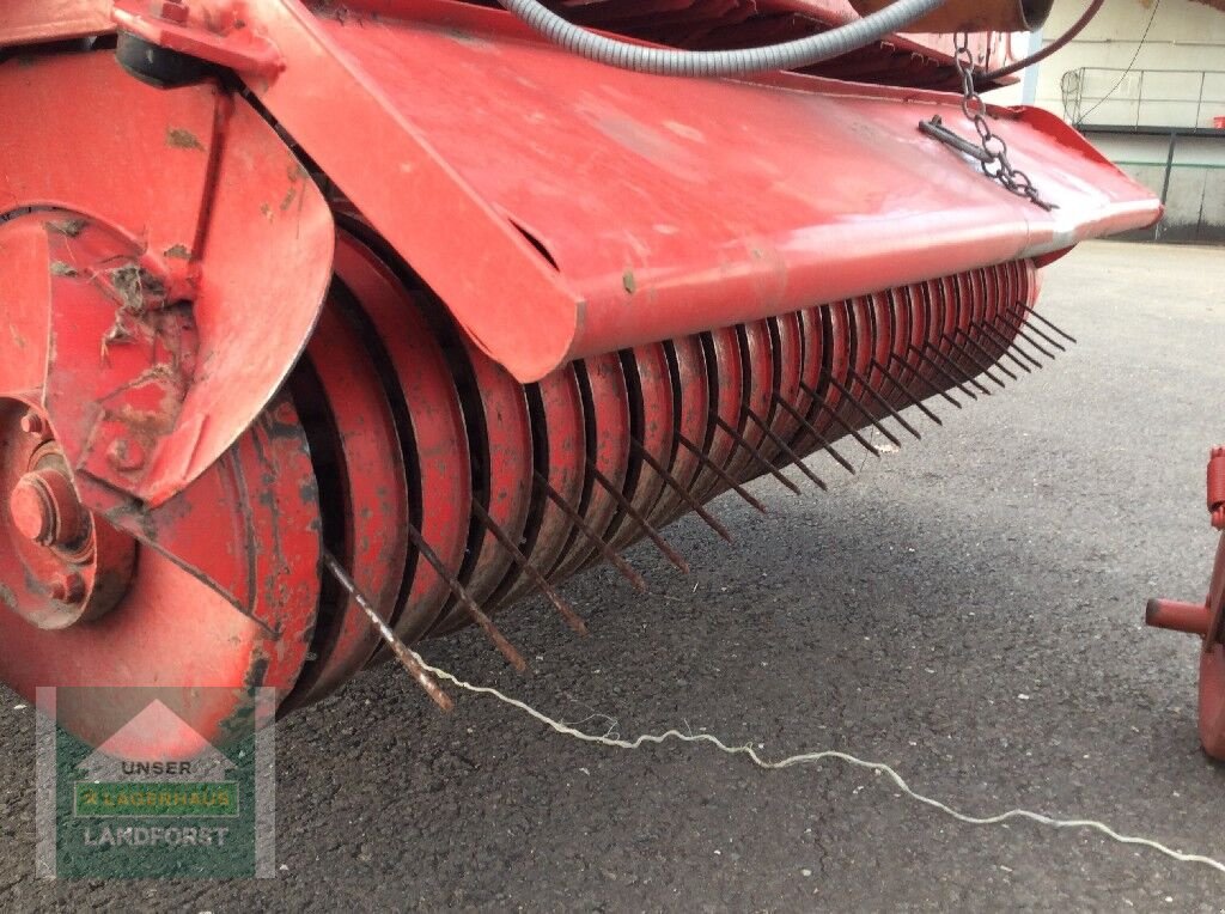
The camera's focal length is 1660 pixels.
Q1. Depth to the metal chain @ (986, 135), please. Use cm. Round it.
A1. 196 cm

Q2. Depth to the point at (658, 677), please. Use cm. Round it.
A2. 181 cm

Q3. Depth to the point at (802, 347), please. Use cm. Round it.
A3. 177 cm

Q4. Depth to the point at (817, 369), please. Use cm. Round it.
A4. 182 cm

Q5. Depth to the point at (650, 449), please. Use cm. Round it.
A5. 151 cm

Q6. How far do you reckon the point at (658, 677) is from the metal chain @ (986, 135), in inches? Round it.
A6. 30 in

